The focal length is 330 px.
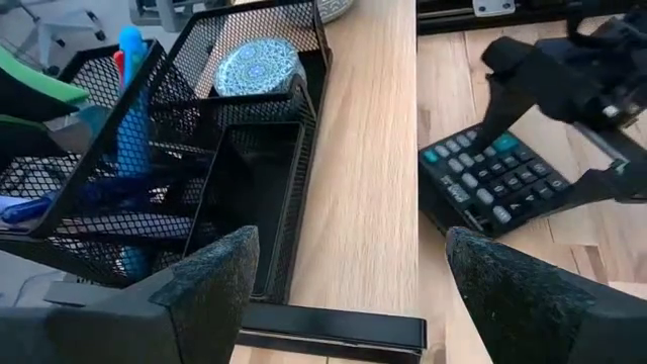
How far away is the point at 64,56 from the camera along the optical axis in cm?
230.5

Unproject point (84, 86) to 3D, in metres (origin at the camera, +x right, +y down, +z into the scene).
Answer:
(-0.126, -0.051, 0.168)

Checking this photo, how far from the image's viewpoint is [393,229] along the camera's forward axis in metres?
0.185

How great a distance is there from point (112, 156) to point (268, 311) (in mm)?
95

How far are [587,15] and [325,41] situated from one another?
405 millimetres

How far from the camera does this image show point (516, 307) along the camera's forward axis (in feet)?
0.244

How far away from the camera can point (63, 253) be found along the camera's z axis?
0.124 m

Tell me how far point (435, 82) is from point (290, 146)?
0.979 feet

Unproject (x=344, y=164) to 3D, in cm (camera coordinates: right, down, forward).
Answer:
(1.2, -1.4, 21.5)

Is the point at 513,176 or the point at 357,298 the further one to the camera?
the point at 513,176

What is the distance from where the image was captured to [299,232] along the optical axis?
192mm

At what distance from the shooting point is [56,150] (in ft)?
0.462

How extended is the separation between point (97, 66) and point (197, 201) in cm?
8.8

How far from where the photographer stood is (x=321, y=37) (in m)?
0.246

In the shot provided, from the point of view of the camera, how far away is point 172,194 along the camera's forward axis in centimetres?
17.4

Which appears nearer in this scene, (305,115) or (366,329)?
(366,329)

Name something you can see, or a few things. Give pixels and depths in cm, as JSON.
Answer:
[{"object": "organizer", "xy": [233, 152], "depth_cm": 21.6}, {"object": "round blue-grey disc", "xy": [257, 66], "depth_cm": 22.2}, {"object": "wooden shelf riser", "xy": [365, 152], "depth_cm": 21.7}]

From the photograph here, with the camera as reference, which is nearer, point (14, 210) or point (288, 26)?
point (14, 210)
